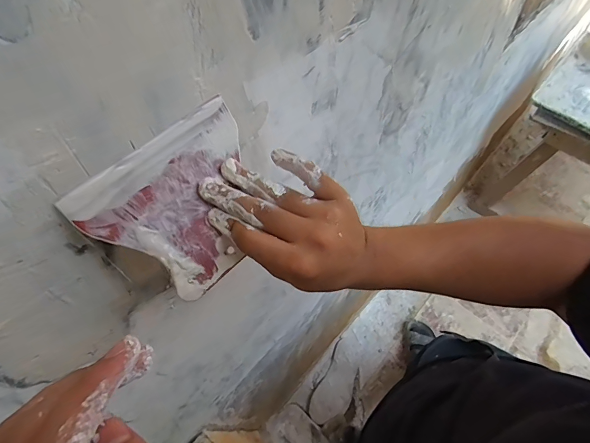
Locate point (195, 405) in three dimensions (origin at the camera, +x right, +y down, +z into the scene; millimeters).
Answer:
(-150, 280, 562)

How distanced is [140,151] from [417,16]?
1.167ft

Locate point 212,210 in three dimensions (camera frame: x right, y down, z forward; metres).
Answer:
(-0.058, -0.008, 0.259)

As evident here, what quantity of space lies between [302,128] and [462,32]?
1.219 feet

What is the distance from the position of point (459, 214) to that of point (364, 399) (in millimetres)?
805

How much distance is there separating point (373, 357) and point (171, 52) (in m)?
1.200

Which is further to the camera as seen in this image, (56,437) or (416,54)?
(416,54)

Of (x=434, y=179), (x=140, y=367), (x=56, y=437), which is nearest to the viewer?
(x=56, y=437)

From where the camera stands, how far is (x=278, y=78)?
0.299 m

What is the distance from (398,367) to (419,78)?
0.995m

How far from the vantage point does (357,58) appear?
0.365 meters

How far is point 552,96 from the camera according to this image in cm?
101.8

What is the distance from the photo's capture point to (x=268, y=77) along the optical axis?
0.289 metres

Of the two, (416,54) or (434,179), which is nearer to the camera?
(416,54)

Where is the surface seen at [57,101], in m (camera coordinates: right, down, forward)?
(-0.117, -0.060, 0.185)

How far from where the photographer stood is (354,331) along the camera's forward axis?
1.272 m

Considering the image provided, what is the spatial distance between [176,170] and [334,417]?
112.4 cm

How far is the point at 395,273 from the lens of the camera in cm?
27.9

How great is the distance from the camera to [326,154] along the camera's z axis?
1.425ft

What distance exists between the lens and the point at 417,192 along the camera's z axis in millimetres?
969

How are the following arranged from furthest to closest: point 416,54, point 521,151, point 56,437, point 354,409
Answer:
1. point 521,151
2. point 354,409
3. point 416,54
4. point 56,437

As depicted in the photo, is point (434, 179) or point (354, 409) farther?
point (354, 409)

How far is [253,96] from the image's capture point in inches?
11.24
